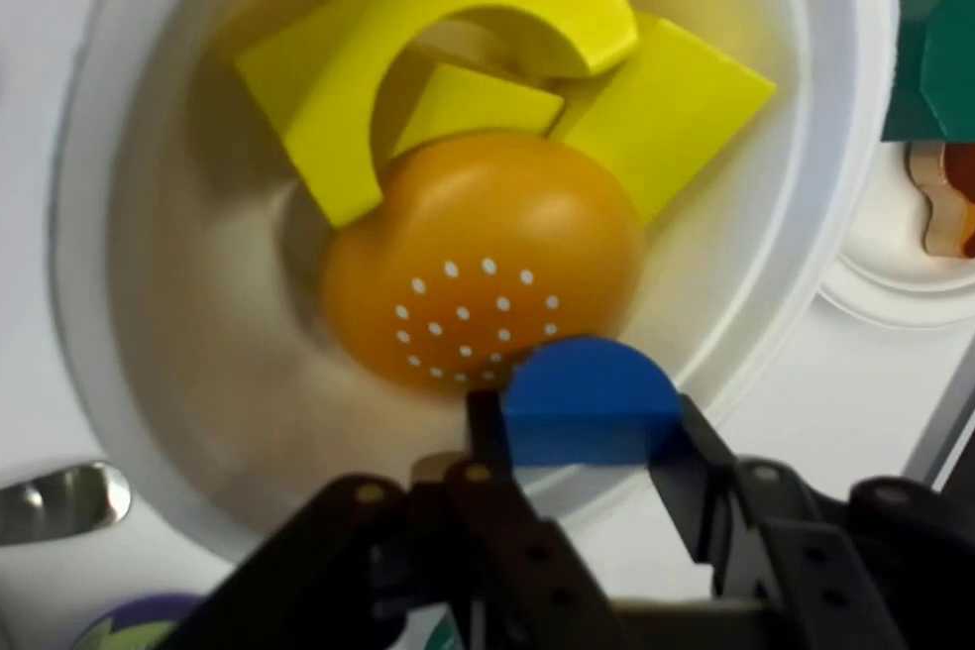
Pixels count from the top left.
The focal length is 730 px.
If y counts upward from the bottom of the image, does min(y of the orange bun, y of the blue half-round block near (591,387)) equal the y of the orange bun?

no

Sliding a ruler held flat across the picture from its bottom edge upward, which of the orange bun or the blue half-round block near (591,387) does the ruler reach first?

the blue half-round block

